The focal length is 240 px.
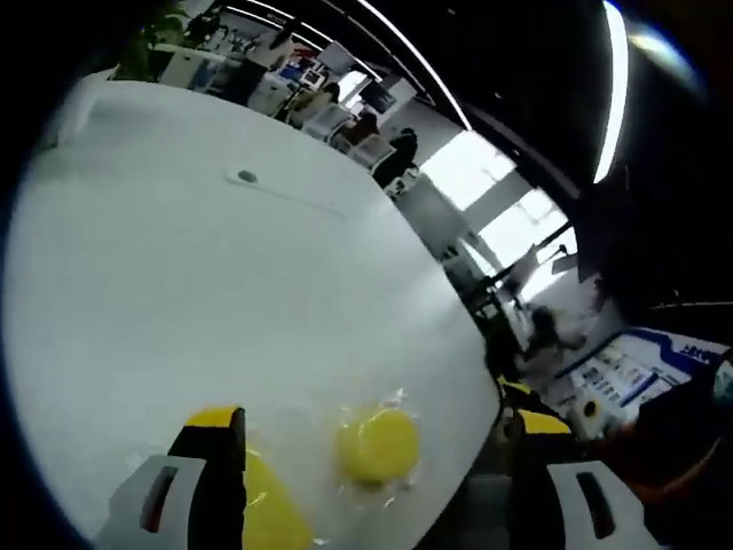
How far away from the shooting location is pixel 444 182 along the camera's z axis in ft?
15.75

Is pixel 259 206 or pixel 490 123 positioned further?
pixel 490 123

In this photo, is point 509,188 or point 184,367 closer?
point 184,367

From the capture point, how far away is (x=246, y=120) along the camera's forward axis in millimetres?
494

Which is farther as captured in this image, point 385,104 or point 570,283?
point 570,283

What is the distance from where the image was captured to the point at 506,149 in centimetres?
386.3

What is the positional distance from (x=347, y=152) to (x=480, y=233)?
10.311 feet

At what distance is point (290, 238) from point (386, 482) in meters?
0.35

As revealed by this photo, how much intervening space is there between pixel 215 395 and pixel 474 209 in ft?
17.19

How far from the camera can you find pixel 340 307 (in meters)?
0.33

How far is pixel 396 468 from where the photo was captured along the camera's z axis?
0.596 feet

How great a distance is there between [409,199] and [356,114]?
7.855 ft

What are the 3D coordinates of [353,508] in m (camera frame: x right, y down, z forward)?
(-0.024, 0.194, 0.163)

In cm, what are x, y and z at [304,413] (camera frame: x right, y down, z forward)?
(-7.0, 10.5, 20.1)

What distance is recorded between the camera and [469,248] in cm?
227.0

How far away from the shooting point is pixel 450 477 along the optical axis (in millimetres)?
271

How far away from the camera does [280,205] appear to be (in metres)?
0.37

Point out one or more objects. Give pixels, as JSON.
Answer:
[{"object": "printed poster board", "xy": [624, 367]}]
